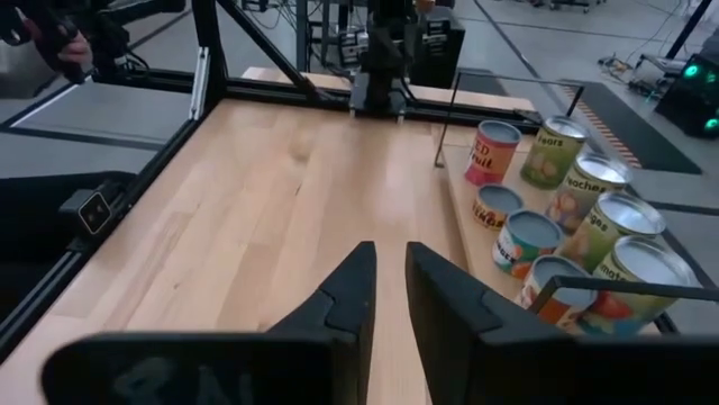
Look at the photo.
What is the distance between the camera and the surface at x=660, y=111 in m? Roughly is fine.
approximately 3.3 meters
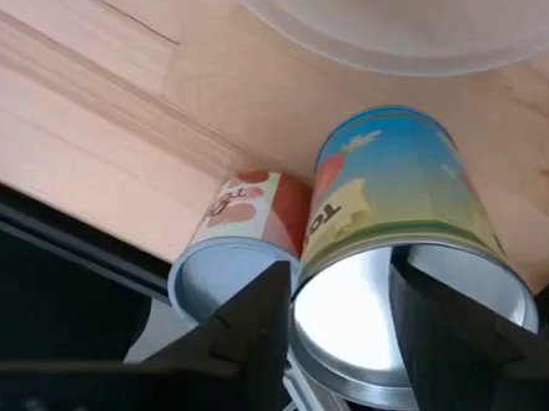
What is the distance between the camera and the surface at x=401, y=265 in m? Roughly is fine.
approximately 0.1 meters
